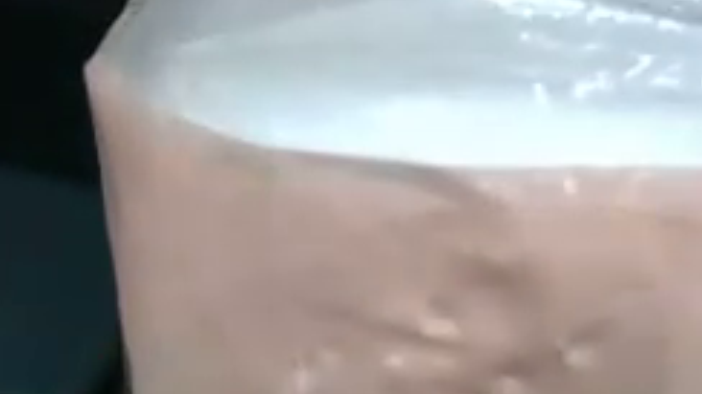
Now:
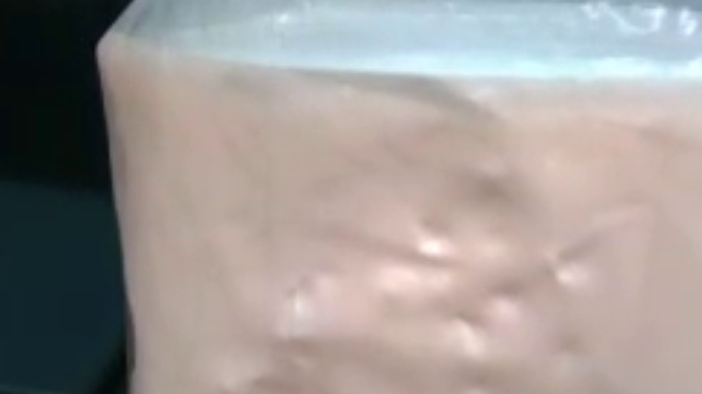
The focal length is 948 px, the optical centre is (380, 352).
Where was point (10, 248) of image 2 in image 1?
[29, 248]
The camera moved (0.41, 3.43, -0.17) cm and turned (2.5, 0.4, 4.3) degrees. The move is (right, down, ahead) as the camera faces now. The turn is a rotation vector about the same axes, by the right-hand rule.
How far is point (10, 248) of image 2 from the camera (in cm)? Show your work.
In image 1: (29, 248)
Lens distortion: small
Corrected for the turn = (29, 248) rotated by (-2.5, -0.4, -4.3) degrees = (17, 316)
Disparity in y = 316 - 248 = 68 px
Pixels from centre = 316 - 352 = -36 px
Depth = (focal length * move down - pixels from centre * move ahead) / disparity = (948 * 3.43 - (-36) * (-0.17)) / 68 = (3251.64 - 6.12) / 68 = 3245.52 / 68 = 47.7 cm
